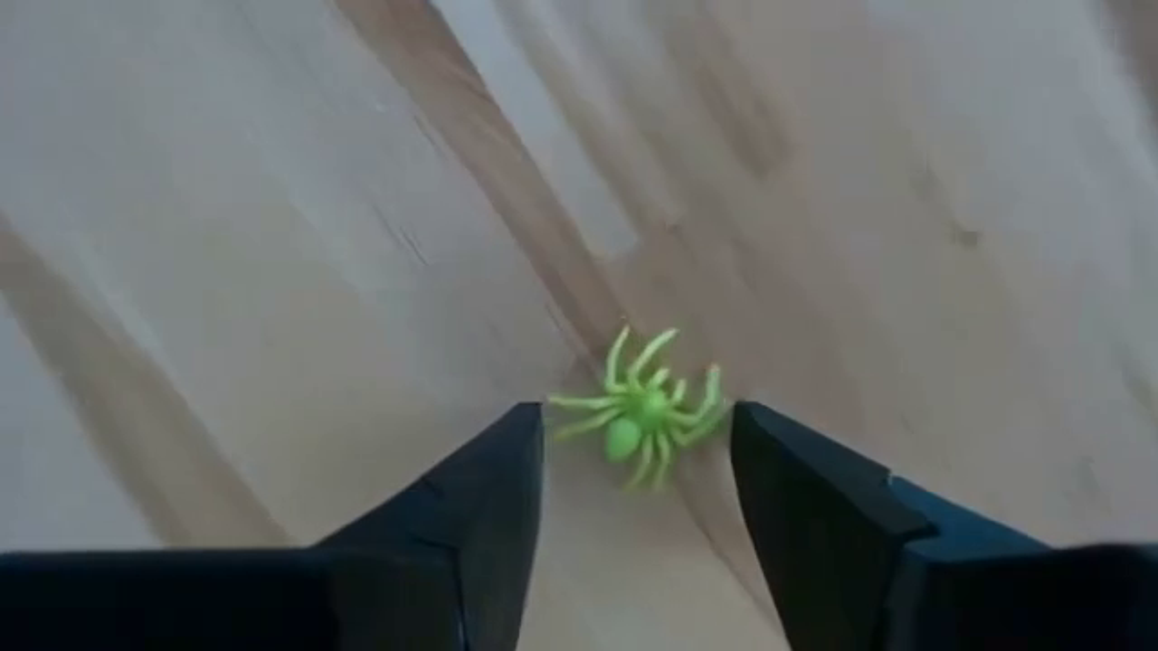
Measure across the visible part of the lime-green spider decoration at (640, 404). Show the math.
Real size ≈ 2.2 cm
Edges: (605, 369), (683, 447)
Size in the image = √((683 − 605)² + (447 − 369)²) = 110 px
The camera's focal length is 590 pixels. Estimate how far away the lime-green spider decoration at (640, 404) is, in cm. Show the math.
Depth = focal length × real size ÷ size in the image = 590 × 2.2 ÷ 110 = 11.8 cm
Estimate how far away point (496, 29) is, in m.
0.101
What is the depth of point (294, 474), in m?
0.127
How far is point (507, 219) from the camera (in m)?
0.108
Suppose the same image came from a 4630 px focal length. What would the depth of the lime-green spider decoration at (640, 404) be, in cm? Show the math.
Depth = focal length × real size ÷ size in the image = 4630 × 2.2 ÷ 110 = 92.6 cm
